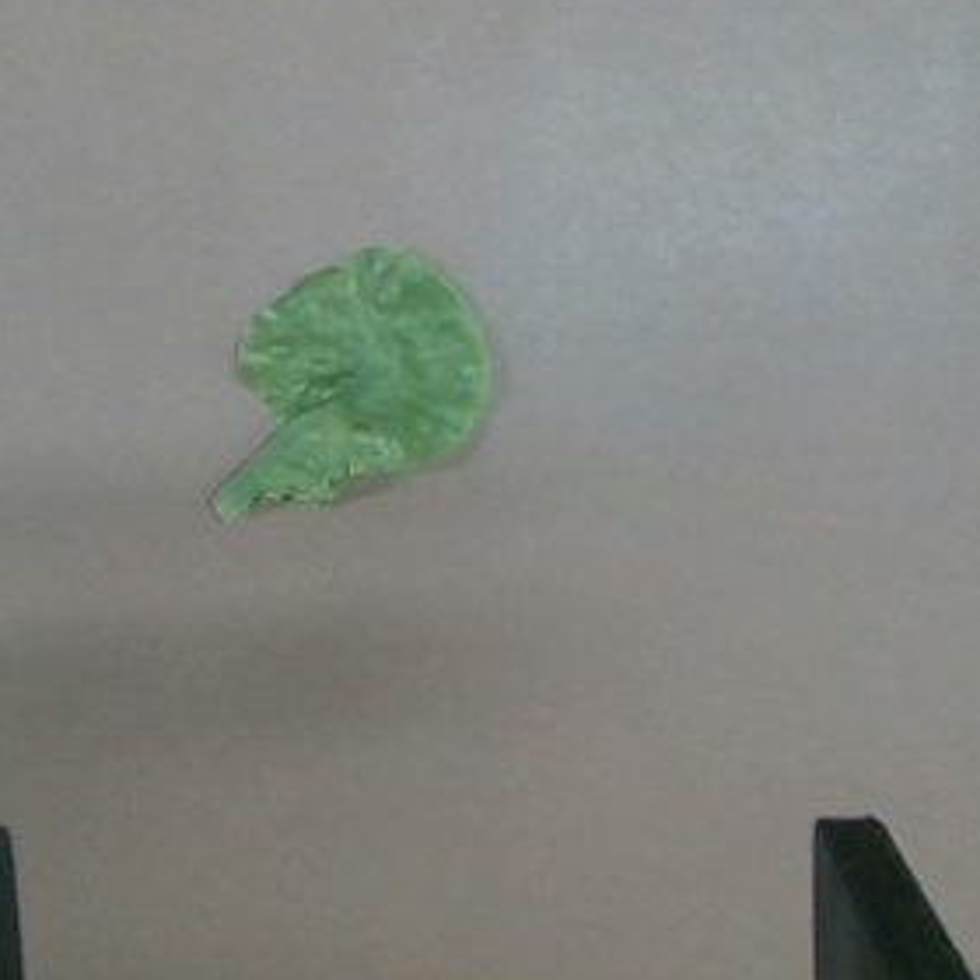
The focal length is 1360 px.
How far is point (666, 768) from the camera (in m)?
0.631
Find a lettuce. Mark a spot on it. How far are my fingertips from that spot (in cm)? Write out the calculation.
Where the fingertips would meet: at (419, 841), depth: about 16.4 cm
Lettuce: at (365, 376), depth: about 62.0 cm
Ahead = object depth - fingertip depth = 62.0 - 16.4 = 45.6 cm
Right of the fingertips: about -5.4 cm
Down from the fingertips: about -4.7 cm
Distance = sqrt(ahead^2 + right^2 + down^2) = sqrt(45.6^2 + (-5.4)^2 + (-4.7)^2) = 46.2 cm
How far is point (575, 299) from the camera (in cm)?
62.4
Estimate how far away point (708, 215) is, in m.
0.622
